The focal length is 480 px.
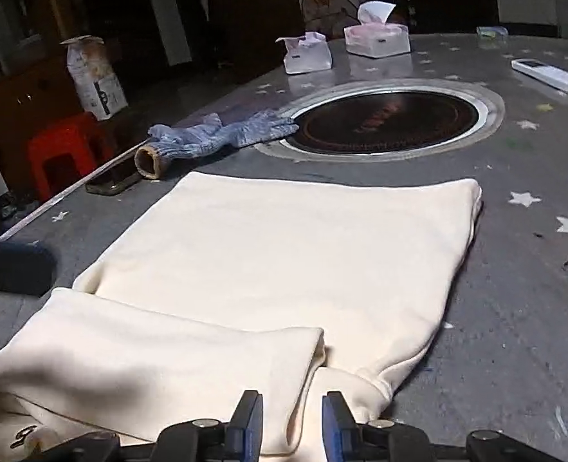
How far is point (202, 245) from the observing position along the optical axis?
14.46 inches

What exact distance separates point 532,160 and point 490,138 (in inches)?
2.59

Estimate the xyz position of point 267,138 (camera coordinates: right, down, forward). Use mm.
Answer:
(-19, -111, 570)

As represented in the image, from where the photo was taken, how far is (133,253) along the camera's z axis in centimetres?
37.9

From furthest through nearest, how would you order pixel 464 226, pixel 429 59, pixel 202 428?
pixel 429 59
pixel 464 226
pixel 202 428

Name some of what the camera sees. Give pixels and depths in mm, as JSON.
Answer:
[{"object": "remote", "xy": [551, 76], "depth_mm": 574}, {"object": "dark phone", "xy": [110, 179], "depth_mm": 556}, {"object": "cream garment", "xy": [291, 253], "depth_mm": 332}, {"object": "round cooktop", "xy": [387, 118], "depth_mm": 567}, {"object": "blue-grey glove", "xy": [220, 137], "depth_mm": 559}, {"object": "red stool", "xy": [59, 150], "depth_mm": 1960}]

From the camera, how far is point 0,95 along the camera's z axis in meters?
1.924

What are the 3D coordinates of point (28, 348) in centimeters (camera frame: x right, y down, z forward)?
(-16.8, 7.3, 27.4)

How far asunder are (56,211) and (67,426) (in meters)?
0.392

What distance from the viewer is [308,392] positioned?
0.212 metres

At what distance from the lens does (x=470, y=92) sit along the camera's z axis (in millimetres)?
605

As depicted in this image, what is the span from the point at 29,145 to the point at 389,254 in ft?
6.844

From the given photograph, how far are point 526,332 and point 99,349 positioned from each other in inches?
9.59

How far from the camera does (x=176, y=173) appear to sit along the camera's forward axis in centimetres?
54.3

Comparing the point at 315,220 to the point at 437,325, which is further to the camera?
the point at 315,220

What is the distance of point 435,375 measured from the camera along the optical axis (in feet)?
0.729

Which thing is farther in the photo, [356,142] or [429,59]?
[429,59]

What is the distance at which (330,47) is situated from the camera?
104.3 centimetres
